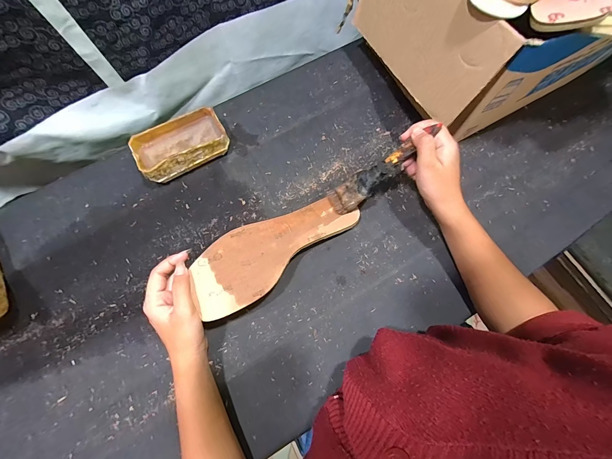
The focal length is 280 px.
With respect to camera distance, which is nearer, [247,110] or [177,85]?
[247,110]

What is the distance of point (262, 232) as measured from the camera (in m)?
0.359

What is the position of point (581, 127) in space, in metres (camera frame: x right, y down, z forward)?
(0.437, -0.163, 0.452)

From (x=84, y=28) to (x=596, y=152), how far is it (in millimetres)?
809

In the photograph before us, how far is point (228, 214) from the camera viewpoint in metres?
0.441

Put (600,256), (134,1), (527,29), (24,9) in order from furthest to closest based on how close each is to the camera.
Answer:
(600,256)
(134,1)
(24,9)
(527,29)

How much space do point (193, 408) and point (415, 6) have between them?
52.5 cm

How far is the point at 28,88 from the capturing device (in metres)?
0.473

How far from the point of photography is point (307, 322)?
368mm

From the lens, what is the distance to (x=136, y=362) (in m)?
0.355

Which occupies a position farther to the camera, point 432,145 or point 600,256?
point 600,256

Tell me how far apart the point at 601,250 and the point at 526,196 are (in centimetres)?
44.4

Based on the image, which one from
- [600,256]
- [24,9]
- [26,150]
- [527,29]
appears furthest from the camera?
[600,256]

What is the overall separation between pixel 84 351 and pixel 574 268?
0.971 meters

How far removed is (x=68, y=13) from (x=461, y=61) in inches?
21.20

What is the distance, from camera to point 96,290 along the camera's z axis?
415 millimetres

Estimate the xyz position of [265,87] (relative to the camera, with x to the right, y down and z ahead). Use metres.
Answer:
(-0.068, -0.238, 0.477)

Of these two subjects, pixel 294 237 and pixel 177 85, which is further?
pixel 177 85

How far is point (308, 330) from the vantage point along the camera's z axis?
36.5cm

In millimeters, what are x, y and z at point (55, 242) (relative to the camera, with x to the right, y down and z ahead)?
(-351, 18, 399)

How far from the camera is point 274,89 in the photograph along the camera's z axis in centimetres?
47.2

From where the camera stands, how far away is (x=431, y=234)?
402 mm

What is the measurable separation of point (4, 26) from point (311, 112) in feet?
1.416
